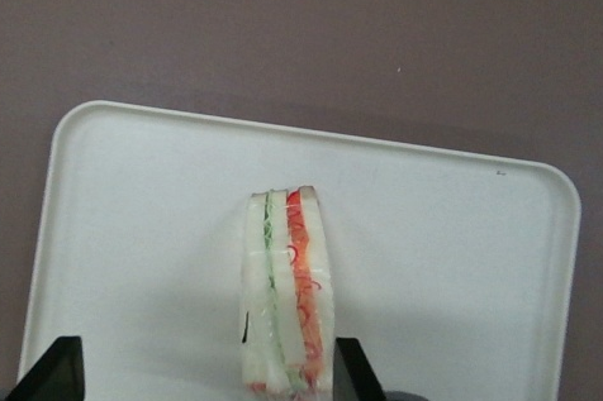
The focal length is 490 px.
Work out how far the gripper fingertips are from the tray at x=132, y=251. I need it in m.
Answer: 0.199 m
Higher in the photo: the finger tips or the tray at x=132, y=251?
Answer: the tray at x=132, y=251
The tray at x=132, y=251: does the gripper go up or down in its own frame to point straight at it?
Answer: down
